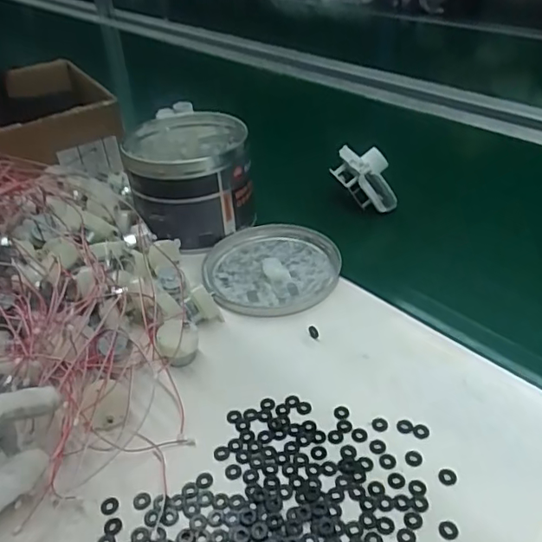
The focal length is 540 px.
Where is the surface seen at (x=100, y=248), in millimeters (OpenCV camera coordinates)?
(-147, -20, 464)

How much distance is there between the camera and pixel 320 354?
1.409 feet

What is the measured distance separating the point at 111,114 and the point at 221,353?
13.80 inches

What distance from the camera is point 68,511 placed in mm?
332

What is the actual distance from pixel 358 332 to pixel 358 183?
7.80 inches

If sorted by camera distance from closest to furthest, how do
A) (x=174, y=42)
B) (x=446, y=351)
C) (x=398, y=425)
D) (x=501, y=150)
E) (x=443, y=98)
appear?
(x=398, y=425)
(x=446, y=351)
(x=501, y=150)
(x=443, y=98)
(x=174, y=42)

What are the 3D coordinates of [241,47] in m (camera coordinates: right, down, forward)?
(-0.066, -0.495, 1.191)

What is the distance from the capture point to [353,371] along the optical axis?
1.348ft

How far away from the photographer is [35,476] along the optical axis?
0.333 meters

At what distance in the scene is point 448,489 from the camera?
330 millimetres

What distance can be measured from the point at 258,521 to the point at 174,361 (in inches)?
5.62

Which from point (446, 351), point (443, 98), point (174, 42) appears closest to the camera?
point (446, 351)

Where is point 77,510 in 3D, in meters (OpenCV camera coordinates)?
(-0.119, 0.148, 0.332)

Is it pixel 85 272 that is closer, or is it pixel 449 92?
pixel 85 272

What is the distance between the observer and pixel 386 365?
41.5cm

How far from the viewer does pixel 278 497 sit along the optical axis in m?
0.332

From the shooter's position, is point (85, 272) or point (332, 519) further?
point (85, 272)

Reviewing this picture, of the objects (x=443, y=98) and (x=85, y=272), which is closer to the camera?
(x=85, y=272)

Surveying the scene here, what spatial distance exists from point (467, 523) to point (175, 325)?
0.800ft

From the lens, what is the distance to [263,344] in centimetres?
44.0

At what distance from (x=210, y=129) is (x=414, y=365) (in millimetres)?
338

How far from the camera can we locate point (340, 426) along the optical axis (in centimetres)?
37.1

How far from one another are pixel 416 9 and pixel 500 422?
4.555 feet
